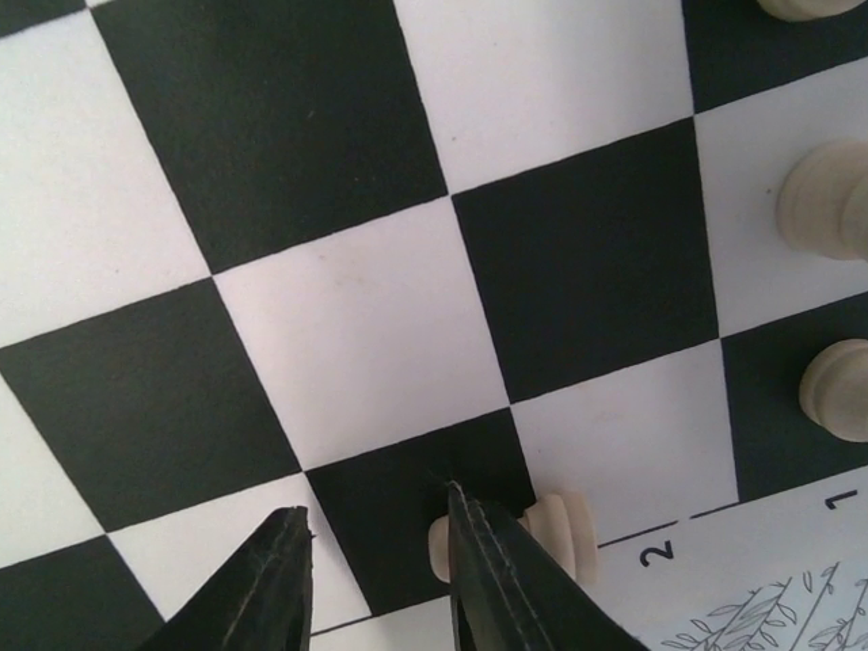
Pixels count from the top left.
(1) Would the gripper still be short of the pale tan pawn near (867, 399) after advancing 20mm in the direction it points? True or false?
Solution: False
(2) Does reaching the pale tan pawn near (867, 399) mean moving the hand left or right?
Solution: Right
